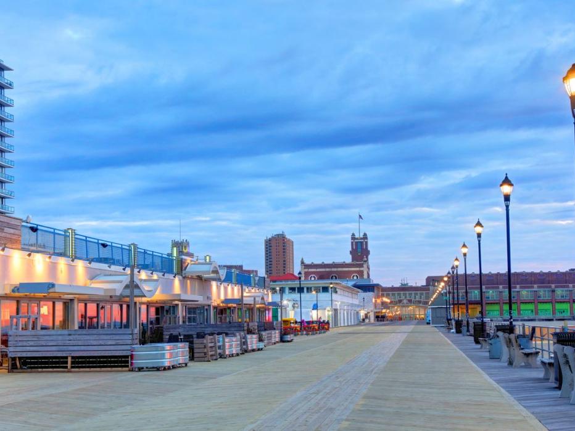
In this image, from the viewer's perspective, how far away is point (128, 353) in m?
22.1

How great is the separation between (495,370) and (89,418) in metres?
12.1

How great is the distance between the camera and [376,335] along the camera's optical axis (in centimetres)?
5459

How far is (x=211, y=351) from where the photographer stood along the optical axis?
26834 millimetres

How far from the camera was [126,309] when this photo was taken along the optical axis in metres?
35.3

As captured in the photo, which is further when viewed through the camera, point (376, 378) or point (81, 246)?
point (81, 246)

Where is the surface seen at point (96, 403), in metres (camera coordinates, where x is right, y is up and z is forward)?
(-3.55, -3.50, 14.56)

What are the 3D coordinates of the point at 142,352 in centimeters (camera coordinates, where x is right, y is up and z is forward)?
(-408, -385, 2200)

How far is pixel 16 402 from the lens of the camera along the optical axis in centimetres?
1470

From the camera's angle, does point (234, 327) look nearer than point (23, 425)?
No

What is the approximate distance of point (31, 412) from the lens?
13.4 metres

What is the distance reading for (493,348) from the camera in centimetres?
2576

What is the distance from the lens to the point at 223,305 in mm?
52171

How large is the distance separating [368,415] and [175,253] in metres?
32.8

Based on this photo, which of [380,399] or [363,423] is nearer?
[363,423]

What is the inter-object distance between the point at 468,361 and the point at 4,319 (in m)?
14.4

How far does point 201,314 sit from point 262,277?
66.8ft

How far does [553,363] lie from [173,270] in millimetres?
28494

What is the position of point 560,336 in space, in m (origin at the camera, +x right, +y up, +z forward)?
(5.56, -2.48, 15.97)

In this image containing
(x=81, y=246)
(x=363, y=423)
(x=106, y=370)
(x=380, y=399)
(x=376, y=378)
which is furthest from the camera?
(x=81, y=246)

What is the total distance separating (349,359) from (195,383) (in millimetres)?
8535

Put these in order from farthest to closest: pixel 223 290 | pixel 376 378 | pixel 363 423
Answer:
pixel 223 290 → pixel 376 378 → pixel 363 423

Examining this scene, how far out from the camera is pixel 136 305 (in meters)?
36.3
